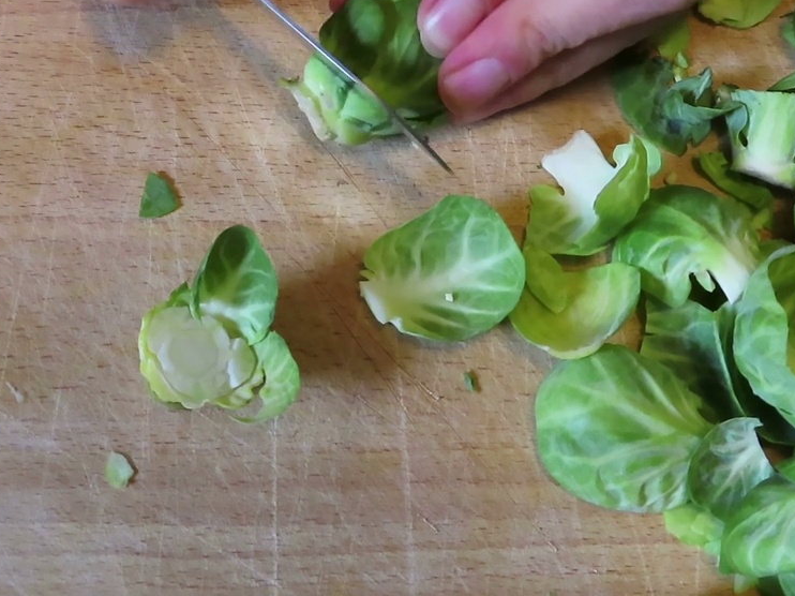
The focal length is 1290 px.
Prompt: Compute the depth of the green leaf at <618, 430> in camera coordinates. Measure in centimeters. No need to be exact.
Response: About 25 centimeters.

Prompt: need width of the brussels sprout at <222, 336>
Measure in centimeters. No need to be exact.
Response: roughly 3 centimeters

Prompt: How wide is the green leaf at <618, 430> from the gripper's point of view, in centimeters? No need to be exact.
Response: About 3 centimeters.

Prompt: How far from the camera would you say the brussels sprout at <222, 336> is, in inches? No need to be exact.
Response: The depth is 10 inches.

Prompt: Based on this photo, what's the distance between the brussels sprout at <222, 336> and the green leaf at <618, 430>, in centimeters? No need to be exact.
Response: roughly 8 centimeters

